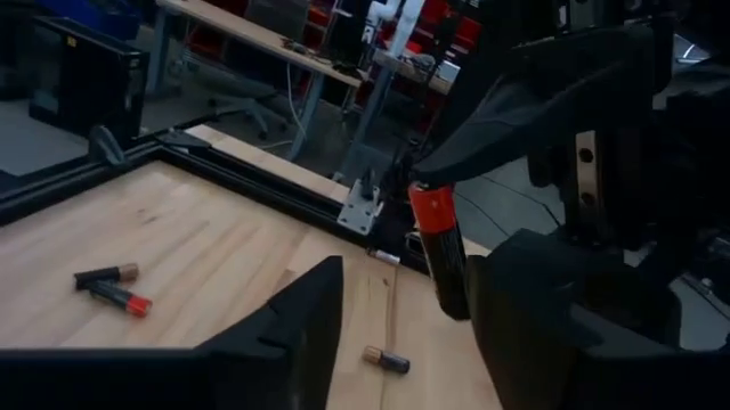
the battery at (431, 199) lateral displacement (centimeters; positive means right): 1
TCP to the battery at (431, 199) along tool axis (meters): 0.02
